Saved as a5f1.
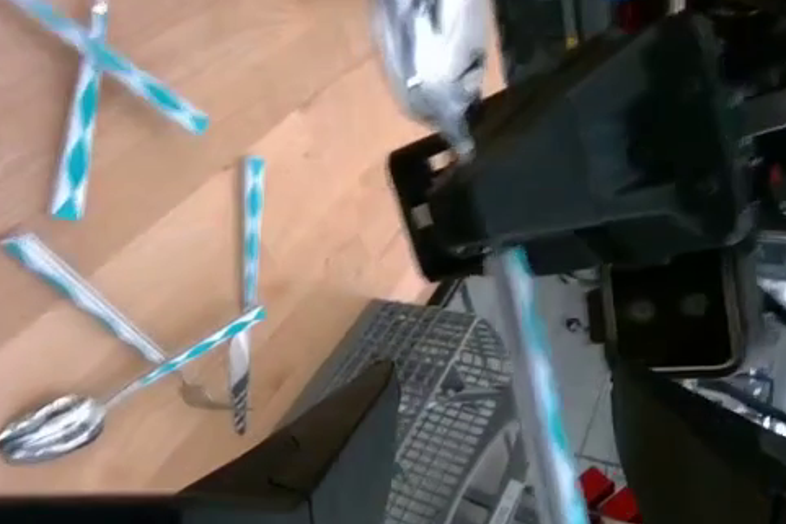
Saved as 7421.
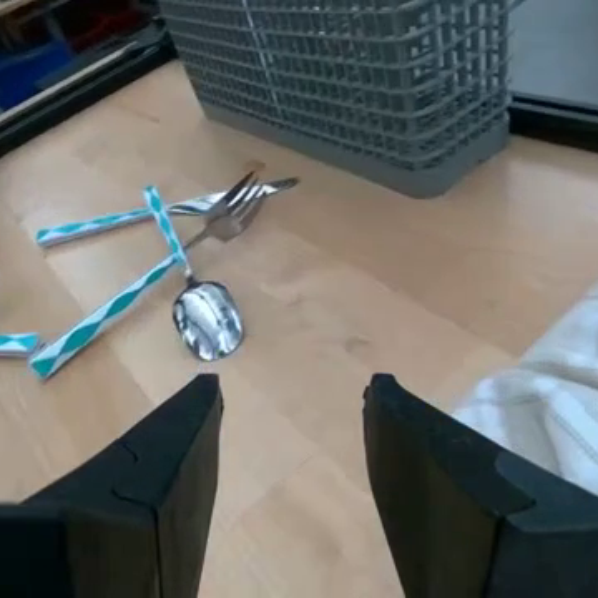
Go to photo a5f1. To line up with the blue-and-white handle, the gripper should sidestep right.
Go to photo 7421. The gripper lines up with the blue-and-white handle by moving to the left.
